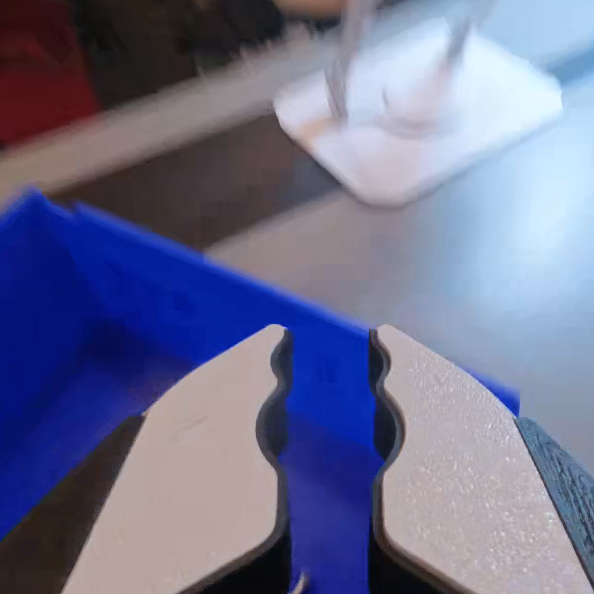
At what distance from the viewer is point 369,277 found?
14.75 inches

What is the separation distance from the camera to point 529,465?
0.259 ft

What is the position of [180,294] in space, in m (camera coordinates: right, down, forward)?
(-0.063, 0.002, 0.289)

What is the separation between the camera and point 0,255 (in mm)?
296

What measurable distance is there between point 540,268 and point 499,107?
181 mm

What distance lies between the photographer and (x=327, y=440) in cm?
30.1

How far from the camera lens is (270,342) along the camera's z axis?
118 mm

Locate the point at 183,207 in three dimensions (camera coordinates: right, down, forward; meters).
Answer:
(-0.089, -0.068, 0.434)

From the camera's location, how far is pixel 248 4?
2.026 m

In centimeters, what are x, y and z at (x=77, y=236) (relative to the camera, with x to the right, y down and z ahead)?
(-12.3, -3.1, 30.8)

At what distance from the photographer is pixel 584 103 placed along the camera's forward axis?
47.1cm

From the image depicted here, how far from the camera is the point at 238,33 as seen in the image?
6.511 feet

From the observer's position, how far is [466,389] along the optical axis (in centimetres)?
9.9
